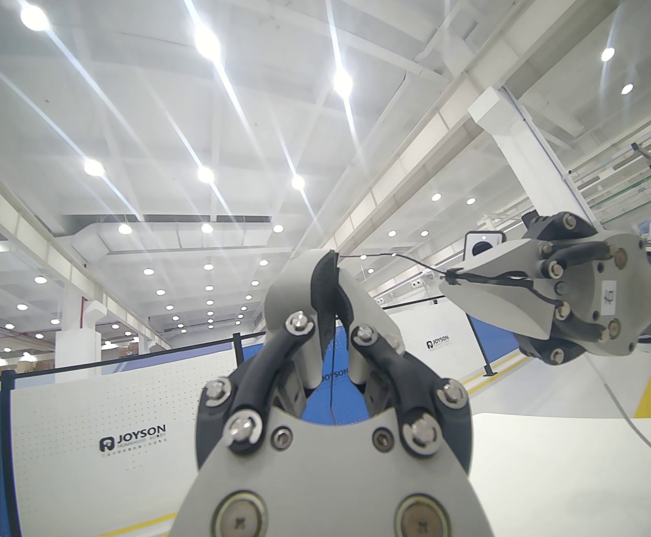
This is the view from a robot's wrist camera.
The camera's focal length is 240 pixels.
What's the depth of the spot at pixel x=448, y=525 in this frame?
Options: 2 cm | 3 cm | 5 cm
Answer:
5 cm
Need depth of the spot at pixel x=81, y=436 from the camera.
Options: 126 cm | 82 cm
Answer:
126 cm
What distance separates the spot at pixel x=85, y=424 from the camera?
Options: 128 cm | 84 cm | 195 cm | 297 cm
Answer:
128 cm
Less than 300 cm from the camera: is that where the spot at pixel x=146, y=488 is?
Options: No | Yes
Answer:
Yes
